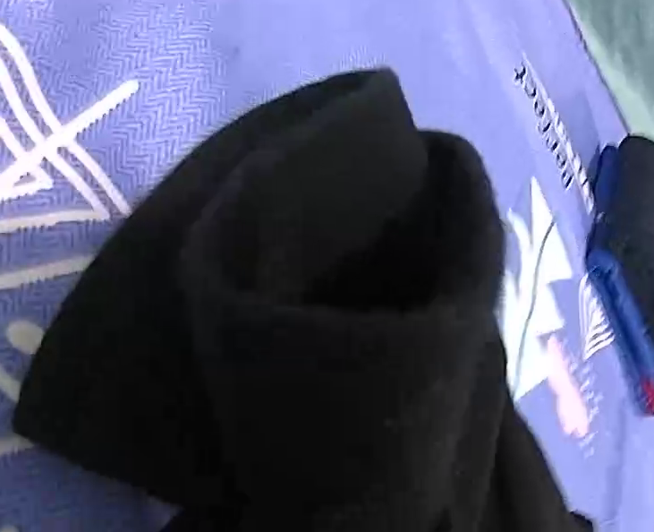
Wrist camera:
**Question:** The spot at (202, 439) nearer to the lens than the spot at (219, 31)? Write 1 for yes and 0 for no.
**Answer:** 1

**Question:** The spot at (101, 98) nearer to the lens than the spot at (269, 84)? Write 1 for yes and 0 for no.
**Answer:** 1

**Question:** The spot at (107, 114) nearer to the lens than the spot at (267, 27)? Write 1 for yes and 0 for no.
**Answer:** 1

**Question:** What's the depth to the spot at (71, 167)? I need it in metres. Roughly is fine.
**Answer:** 0.11

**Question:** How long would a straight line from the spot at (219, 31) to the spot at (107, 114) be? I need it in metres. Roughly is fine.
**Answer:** 0.06

